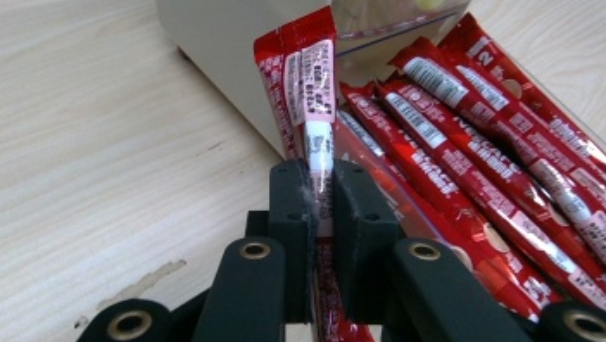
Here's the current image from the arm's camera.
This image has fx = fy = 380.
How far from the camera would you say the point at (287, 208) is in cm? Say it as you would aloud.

eight centimetres

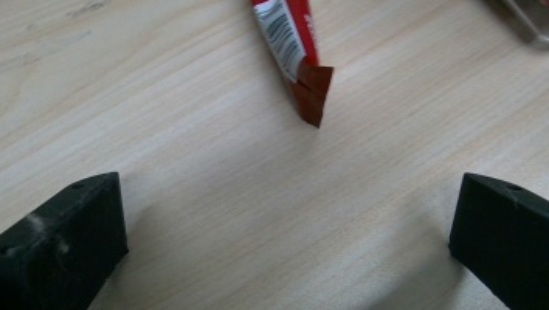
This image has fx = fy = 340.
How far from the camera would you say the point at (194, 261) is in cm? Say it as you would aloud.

nine centimetres

